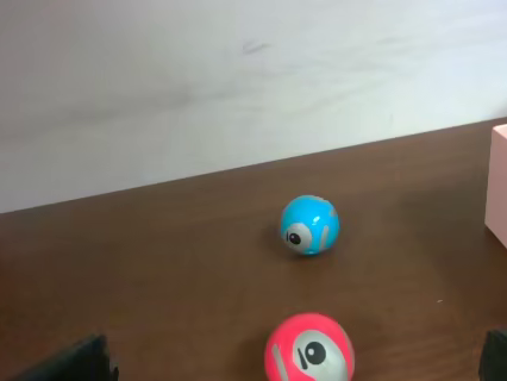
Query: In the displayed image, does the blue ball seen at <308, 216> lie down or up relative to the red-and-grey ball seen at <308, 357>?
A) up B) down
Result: A)
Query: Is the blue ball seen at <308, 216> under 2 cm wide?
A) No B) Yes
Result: A)
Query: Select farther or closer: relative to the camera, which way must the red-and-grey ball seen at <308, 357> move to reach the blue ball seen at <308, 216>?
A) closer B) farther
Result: B)
